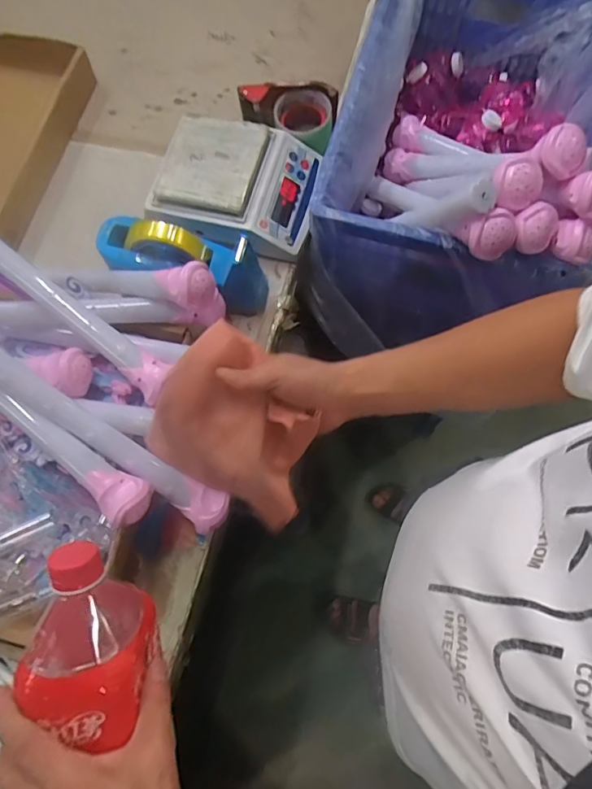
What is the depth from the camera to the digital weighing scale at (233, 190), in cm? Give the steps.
Edge pixels: (157, 170), (309, 218)
Actual span parallel to the image plane ~ 22.5 cm
Span in the image = sqrt((309 - 157)**2 + (218 - 170)**2) = 159 px
Focal length ~ 480 px
Depth = focal length * actual span / span in the image = 480 * 22.5 / 159 = 67.9 cm
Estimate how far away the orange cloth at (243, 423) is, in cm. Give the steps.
Edge pixels: (154, 411), (296, 503)
Actual span parallel to the image plane ~ 15.1 cm
Span in the image = sqrt((296 - 154)**2 + (503 - 411)**2) = 169 px
Depth = focal length * actual span / span in the image = 480 * 15.1 / 169 = 42.9 cm
